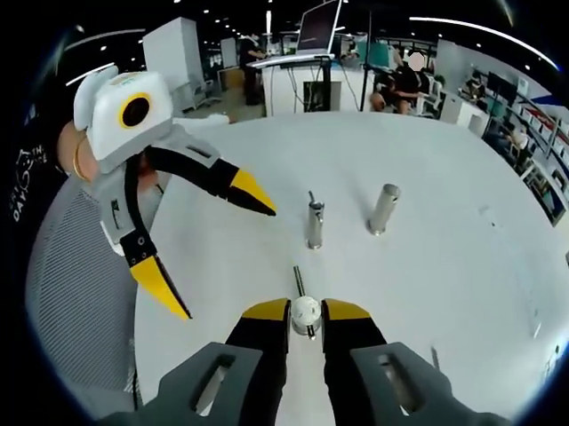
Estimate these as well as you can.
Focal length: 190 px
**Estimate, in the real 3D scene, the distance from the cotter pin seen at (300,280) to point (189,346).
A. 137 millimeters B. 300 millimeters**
A

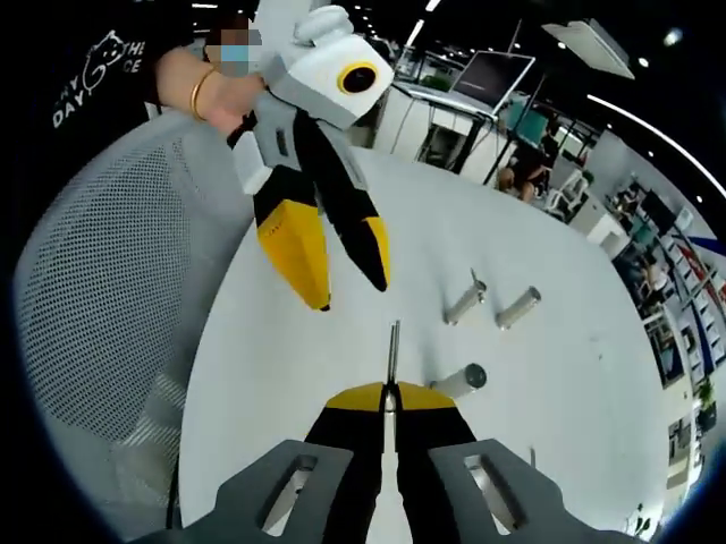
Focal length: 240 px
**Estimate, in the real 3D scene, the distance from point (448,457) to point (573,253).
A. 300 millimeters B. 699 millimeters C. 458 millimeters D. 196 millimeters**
B

